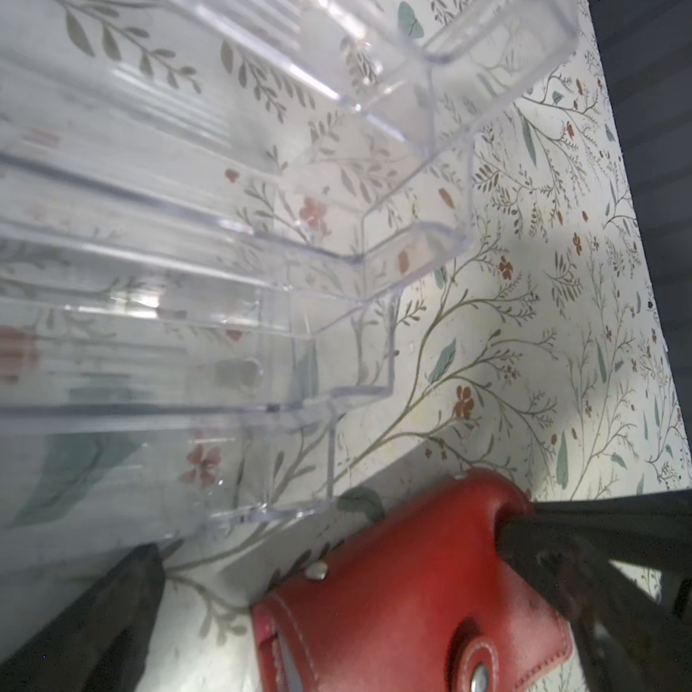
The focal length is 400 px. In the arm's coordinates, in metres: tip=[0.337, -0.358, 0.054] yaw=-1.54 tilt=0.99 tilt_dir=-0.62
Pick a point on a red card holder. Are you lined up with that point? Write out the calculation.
Red card holder: pixel (420, 610)
Going straight down, the gripper lands at: (276, 536)
Offset right in the picture ≈ 0.028 m
Offset up in the picture ≈ -0.018 m
Picture right, in the arm's axes = (cos(yaw), sin(yaw)) = (cos(-1.54), sin(-1.54)) = (0.031, -1.000)
Picture up, in the arm's axes = (-sin(yaw), cos(yaw)) = (1.000, 0.031)
Move = offset right · picture right + offset up · picture up = 0.028 · (0.031, -1.000) + (-0.018) · (1.000, 0.031) = (-0.017, -0.029) m
Goal = tip + move = (0.337, -0.358) + (-0.017, -0.029) = (0.320, -0.387) m
Length of the move = √((-0.017)² + (-0.029)²) = 0.034 m
Lined up (within 0.02 m)? 0.034 ≥ 0.02, so no
